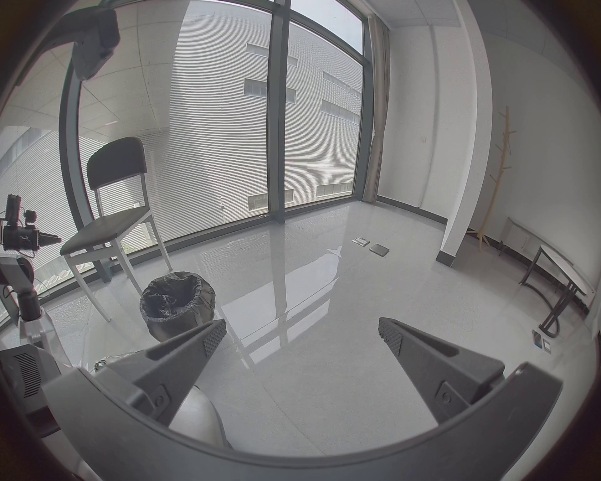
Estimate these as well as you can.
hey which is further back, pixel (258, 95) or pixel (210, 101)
pixel (258, 95)
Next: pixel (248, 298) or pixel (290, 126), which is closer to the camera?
pixel (248, 298)
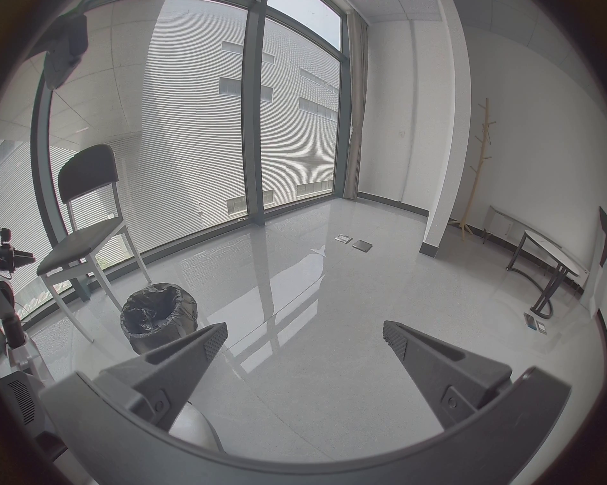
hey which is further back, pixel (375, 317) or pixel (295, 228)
pixel (295, 228)
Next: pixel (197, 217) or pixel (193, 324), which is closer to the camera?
pixel (193, 324)
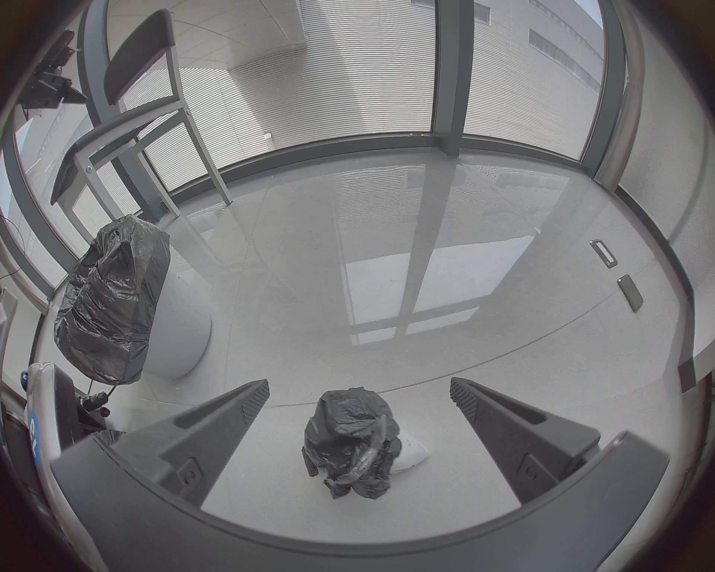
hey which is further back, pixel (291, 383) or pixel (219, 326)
pixel (219, 326)
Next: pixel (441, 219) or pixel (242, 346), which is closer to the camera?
pixel (242, 346)
